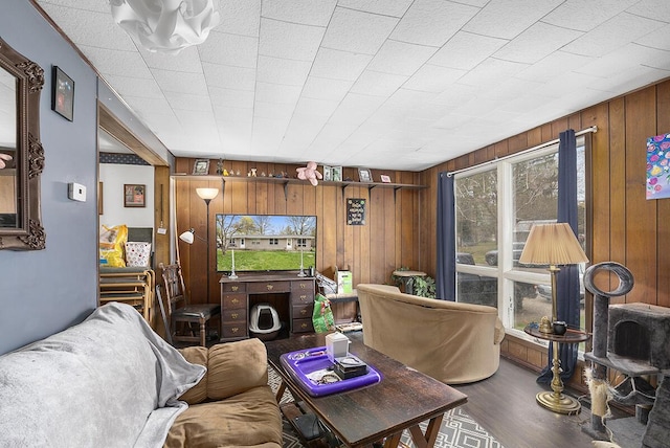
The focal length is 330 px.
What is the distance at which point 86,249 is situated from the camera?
1.97 metres

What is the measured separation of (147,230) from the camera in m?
3.98

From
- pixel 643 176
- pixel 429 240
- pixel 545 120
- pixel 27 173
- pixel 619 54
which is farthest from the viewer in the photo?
pixel 429 240

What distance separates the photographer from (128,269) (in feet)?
9.95

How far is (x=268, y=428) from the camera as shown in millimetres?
1509

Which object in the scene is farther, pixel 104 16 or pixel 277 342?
pixel 277 342

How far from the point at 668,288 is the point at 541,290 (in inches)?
45.5

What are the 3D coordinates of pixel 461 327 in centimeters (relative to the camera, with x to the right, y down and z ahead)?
(104, 85, 268)

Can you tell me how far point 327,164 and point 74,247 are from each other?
3384mm

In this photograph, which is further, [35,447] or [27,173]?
[27,173]

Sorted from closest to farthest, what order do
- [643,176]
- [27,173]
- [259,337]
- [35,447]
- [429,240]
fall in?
[35,447]
[27,173]
[643,176]
[259,337]
[429,240]

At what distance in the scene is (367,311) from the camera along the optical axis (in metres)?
3.15

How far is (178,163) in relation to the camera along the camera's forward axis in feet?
14.2

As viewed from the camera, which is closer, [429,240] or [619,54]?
[619,54]

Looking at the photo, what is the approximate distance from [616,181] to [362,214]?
307cm

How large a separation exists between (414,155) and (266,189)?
208 cm

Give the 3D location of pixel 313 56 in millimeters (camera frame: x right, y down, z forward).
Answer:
(-127, -991, 1919)

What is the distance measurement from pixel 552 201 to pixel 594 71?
141cm

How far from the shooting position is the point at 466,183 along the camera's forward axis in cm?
442

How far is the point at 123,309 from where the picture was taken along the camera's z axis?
1.84 metres

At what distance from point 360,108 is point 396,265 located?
3105 mm

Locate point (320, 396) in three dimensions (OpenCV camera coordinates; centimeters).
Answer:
(-7, 85, 160)

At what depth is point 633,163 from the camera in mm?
2398
